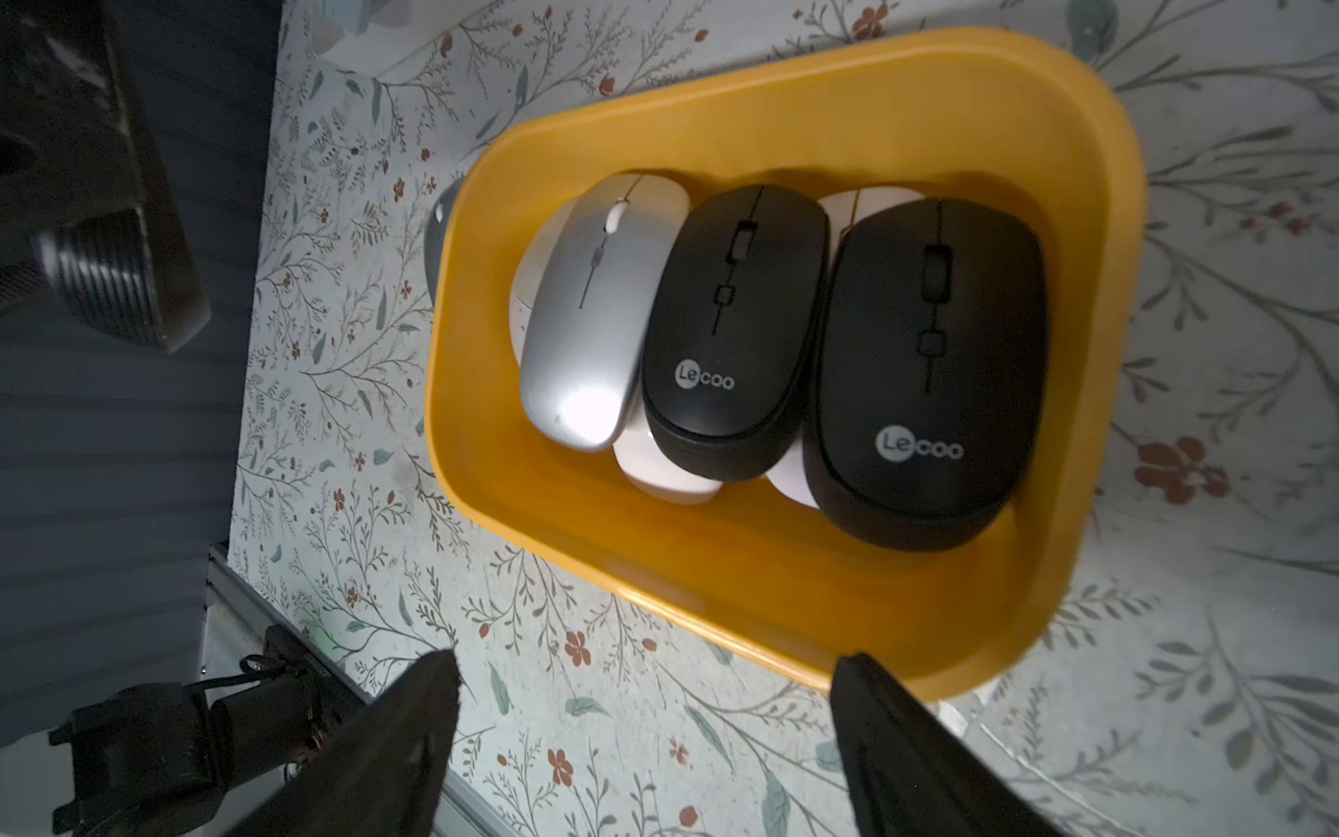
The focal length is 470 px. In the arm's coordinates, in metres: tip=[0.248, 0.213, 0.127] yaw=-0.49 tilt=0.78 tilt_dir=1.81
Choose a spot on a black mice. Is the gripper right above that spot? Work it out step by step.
Black mice: pixel (732, 326)
Spot straight below the gripper: (787, 582)
Gap right in the image ~ -0.008 m
Gap up in the image ~ 0.082 m
Image right, in the arm's axes = (cos(yaw), sin(yaw)) = (cos(-0.49), sin(-0.49)) = (0.882, -0.471)
Image up, in the arm's axes = (-sin(yaw), cos(yaw)) = (0.471, 0.882)
Move = gap right * image right + gap up * image up = -0.008 * (0.882, -0.471) + 0.082 * (0.471, 0.882) = (0.032, 0.076) m
New position = tip + move = (0.248, 0.213) + (0.032, 0.076) = (0.280, 0.289) m
Length of the move = sqrt(0.032**2 + 0.076**2) = 0.082 m
Lined up (within 0.02 m)? 0.082 >= 0.02, so no
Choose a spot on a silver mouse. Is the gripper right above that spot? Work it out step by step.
Silver mouse: pixel (611, 251)
Spot straight below the gripper: (787, 582)
Gap right in the image ~ -0.055 m
Gap up in the image ~ 0.114 m
Image right, in the arm's axes = (cos(yaw), sin(yaw)) = (cos(-0.49), sin(-0.49)) = (0.882, -0.471)
Image up, in the arm's axes = (-sin(yaw), cos(yaw)) = (0.471, 0.882)
Move = gap right * image right + gap up * image up = -0.055 * (0.882, -0.471) + 0.114 * (0.471, 0.882) = (0.005, 0.126) m
New position = tip + move = (0.248, 0.213) + (0.005, 0.126) = (0.253, 0.339) m
Length of the move = sqrt(0.005**2 + 0.126**2) = 0.126 m
Lined up (within 0.02 m)? 0.126 >= 0.02, so no
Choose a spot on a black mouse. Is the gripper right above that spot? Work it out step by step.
Black mouse: pixel (932, 335)
Spot straight below the gripper: (787, 582)
Gap right in the image ~ 0.048 m
Gap up in the image ~ 0.073 m
Image right, in the arm's axes = (cos(yaw), sin(yaw)) = (cos(-0.49), sin(-0.49)) = (0.882, -0.471)
Image up, in the arm's axes = (-sin(yaw), cos(yaw)) = (0.471, 0.882)
Move = gap right * image right + gap up * image up = 0.048 * (0.882, -0.471) + 0.073 * (0.471, 0.882) = (0.077, 0.042) m
New position = tip + move = (0.248, 0.213) + (0.077, 0.042) = (0.325, 0.255) m
Length of the move = sqrt(0.077**2 + 0.042**2) = 0.088 m
Lined up (within 0.02 m)? 0.088 >= 0.02, so no
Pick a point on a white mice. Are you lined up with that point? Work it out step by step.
White mice: pixel (853, 204)
Spot straight below the gripper: (787, 582)
Gap right in the image ~ 0.026 m
Gap up in the image ~ 0.124 m
Image right, in the arm's axes = (cos(yaw), sin(yaw)) = (cos(-0.49), sin(-0.49)) = (0.882, -0.471)
Image up, in the arm's axes = (-sin(yaw), cos(yaw)) = (0.471, 0.882)
Move = gap right * image right + gap up * image up = 0.026 * (0.882, -0.471) + 0.124 * (0.471, 0.882) = (0.081, 0.097) m
New position = tip + move = (0.248, 0.213) + (0.081, 0.097) = (0.329, 0.310) m
Length of the move = sqrt(0.081**2 + 0.097**2) = 0.126 m
Lined up (within 0.02 m)? 0.126 >= 0.02, so no
